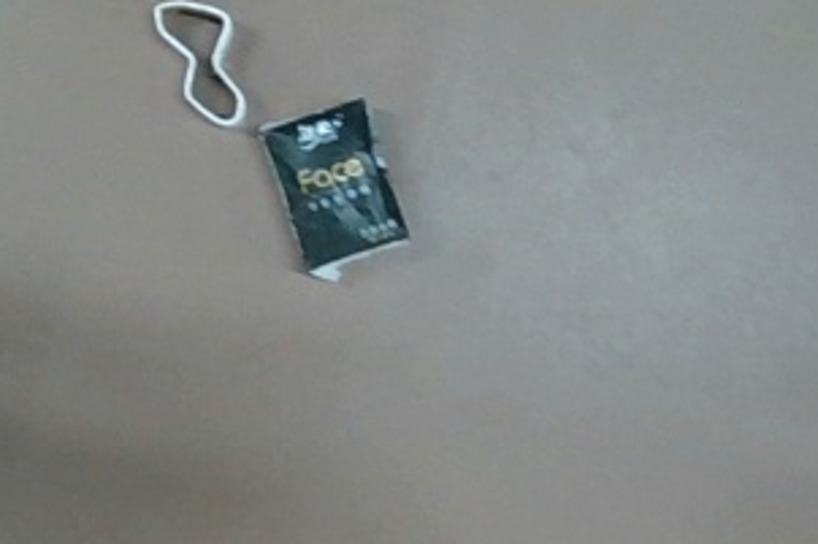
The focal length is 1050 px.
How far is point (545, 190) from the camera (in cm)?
53.7
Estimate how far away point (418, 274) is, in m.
0.54
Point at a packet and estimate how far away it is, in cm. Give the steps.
Position in the image: (331, 190)
Edge pixels: (311, 115), (358, 256)
Apparent span = √((358 − 311)² + (256 − 115)²) = 149 px
Actual span ≈ 7.1 cm
Depth = focal length × actual span ÷ apparent span = 1050 × 7.1 ÷ 149 = 50.0 cm
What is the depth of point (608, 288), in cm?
54.5
